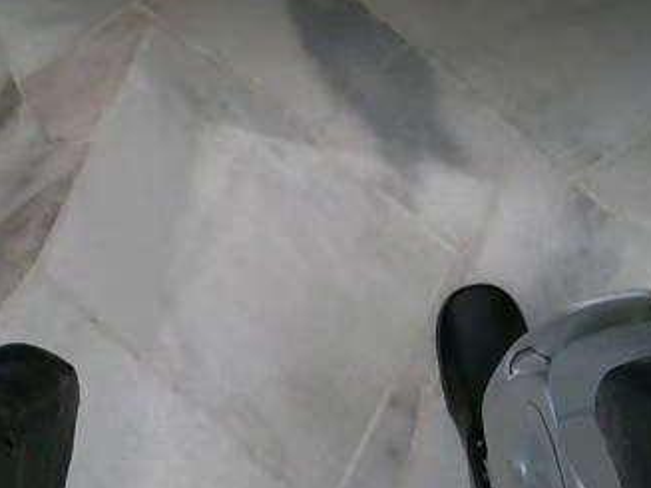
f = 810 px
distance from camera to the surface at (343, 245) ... 25.3 inches.
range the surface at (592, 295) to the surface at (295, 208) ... 9.4 inches.
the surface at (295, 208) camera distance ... 25.6 inches.
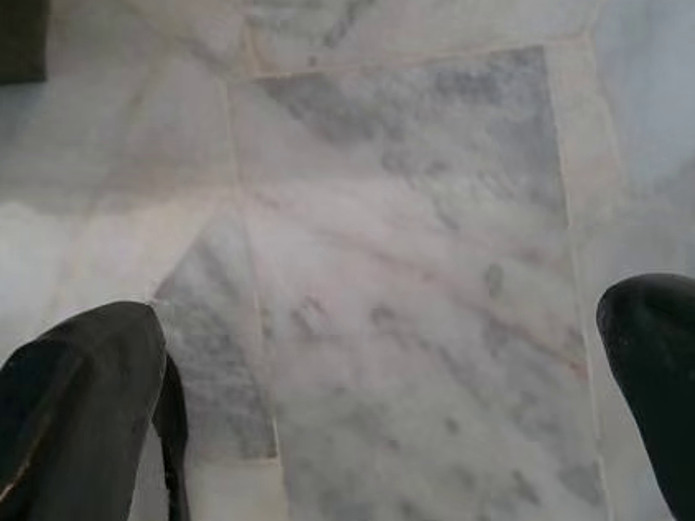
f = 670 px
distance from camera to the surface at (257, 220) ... 24.7 inches.
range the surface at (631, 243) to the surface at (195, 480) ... 19.3 inches.
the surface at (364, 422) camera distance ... 25.1 inches.
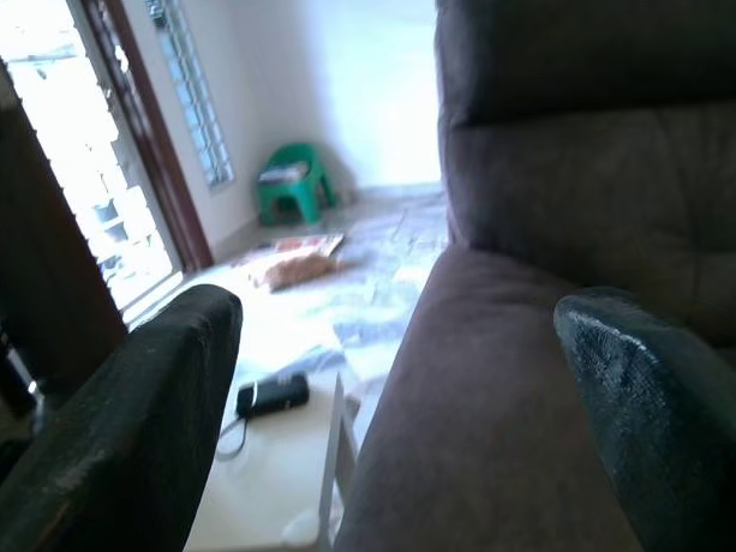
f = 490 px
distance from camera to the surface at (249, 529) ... 24.7 inches.
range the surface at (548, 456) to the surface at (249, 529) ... 17.3 inches.
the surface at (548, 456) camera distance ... 14.1 inches.
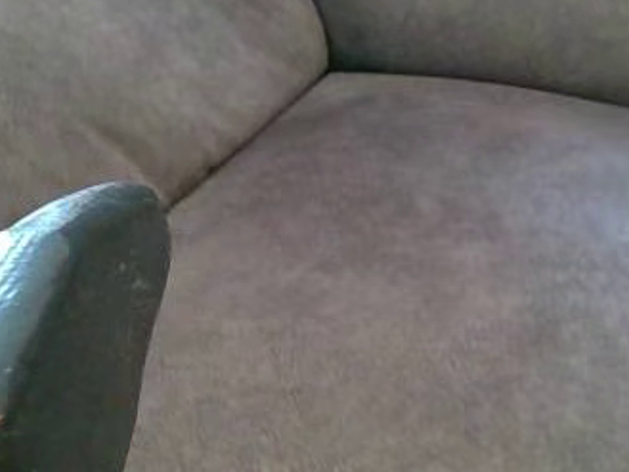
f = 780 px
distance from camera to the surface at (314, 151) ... 17.9 inches.
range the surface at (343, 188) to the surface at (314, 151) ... 2.0 inches.
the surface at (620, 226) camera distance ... 14.9 inches.
